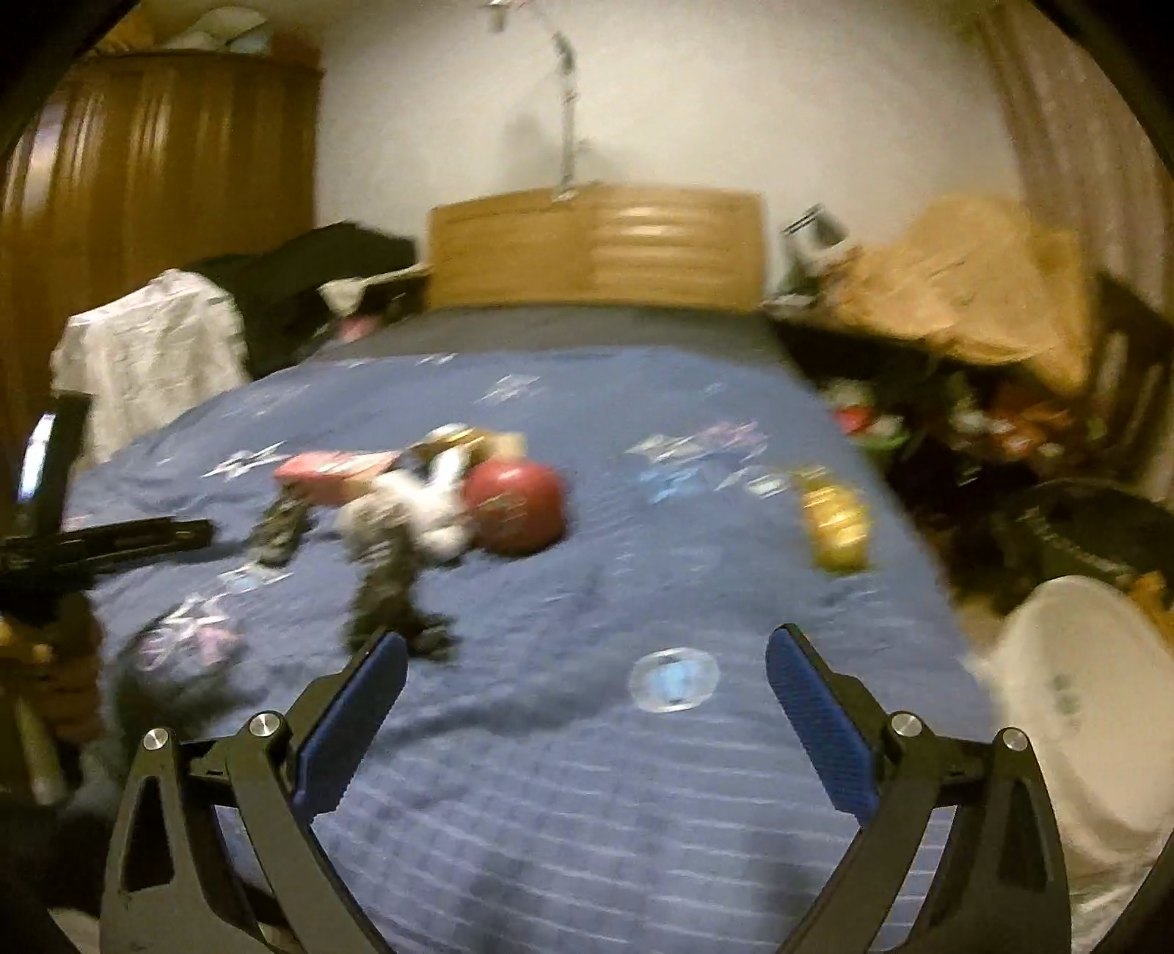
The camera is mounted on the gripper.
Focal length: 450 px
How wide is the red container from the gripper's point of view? approximately 7.6 cm
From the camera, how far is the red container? approximately 32.1 cm
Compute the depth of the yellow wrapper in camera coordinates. approximately 29.4 cm
